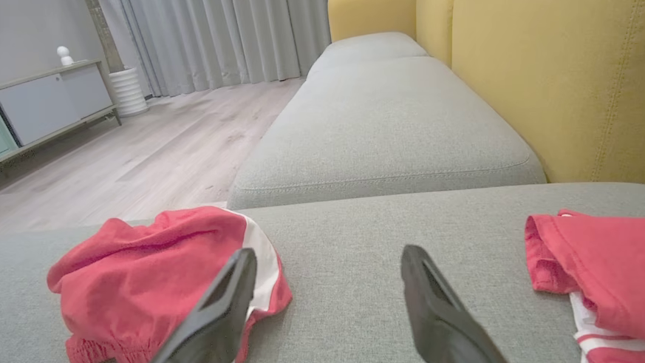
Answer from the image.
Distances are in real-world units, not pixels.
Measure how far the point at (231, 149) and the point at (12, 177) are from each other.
Around 140.5 cm, point to point.

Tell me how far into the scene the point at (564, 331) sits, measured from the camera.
Maybe 23.2 cm.

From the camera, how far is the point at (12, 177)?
Its depth is about 216.3 cm.

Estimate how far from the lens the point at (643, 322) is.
Close to 19.7 cm.

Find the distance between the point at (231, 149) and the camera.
197.2 cm or so.

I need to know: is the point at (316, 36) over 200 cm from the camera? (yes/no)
yes

